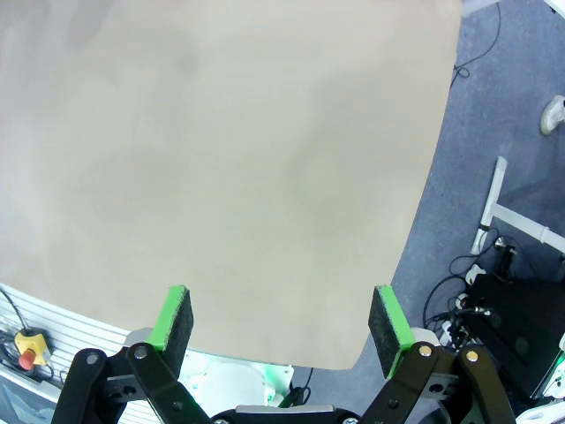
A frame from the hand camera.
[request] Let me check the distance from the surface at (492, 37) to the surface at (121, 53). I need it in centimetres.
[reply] 163.5 cm
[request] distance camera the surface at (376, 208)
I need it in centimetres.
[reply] 41.3 cm
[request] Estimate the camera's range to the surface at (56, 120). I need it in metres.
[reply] 0.352 m
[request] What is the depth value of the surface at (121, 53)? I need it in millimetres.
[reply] 336 mm
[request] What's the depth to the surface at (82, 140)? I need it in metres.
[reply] 0.364 m
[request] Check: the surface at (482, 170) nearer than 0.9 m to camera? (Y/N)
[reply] N
